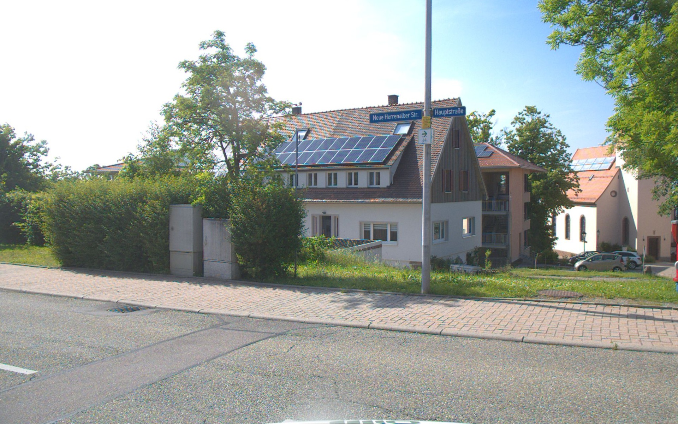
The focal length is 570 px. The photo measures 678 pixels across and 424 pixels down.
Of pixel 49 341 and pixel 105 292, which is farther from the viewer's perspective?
pixel 105 292

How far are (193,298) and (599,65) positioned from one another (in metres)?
9.90

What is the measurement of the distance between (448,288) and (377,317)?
2.22 m

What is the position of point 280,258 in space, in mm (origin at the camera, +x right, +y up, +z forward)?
(-1360, -1017, 12176)

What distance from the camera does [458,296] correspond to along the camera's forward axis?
9.22 m

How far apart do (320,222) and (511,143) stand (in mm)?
48351

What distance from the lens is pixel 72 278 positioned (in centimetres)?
1288

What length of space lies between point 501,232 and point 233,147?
52859 mm

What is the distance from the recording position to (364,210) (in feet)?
118

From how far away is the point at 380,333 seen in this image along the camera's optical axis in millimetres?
7098

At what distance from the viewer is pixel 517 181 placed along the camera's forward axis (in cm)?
5802

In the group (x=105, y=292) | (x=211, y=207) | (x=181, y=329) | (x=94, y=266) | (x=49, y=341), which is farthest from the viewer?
(x=94, y=266)

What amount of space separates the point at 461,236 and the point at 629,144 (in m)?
27.4

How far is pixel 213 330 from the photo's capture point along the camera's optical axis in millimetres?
7477

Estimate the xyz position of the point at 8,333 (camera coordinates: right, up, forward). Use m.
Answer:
(-4.35, -1.53, 7.37)

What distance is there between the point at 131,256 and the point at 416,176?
2360 centimetres

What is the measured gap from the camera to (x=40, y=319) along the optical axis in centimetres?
841

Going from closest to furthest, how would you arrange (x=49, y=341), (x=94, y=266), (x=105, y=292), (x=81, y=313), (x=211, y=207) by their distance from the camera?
(x=49, y=341)
(x=81, y=313)
(x=105, y=292)
(x=211, y=207)
(x=94, y=266)

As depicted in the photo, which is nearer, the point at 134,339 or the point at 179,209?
the point at 134,339

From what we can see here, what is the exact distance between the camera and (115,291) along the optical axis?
1091 cm

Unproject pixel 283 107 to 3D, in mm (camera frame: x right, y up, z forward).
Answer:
(-1478, 2307, 13678)

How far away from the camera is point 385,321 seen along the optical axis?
7695 mm

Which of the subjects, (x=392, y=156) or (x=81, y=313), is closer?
(x=81, y=313)
